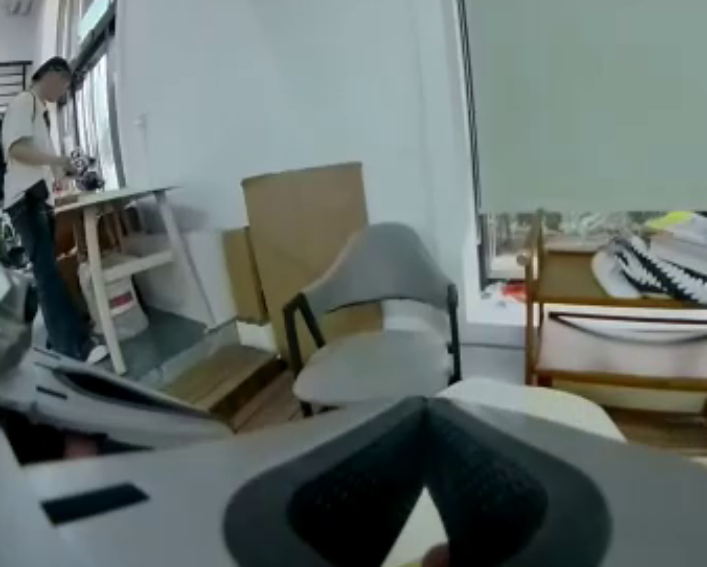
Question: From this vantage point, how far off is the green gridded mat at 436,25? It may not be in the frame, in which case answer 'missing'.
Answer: missing

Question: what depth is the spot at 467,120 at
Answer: 39.0 inches from the camera.

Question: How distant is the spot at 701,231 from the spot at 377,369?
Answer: That's roughly 35.0 inches.

